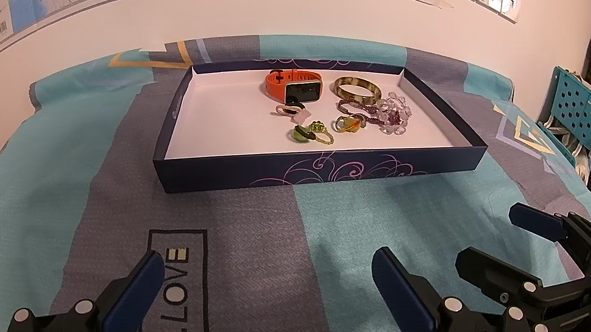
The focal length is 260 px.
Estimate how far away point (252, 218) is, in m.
0.171
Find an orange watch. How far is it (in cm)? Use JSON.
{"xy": [287, 85], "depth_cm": 25.6}
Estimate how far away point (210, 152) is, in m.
0.214
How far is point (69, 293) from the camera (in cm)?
11.9
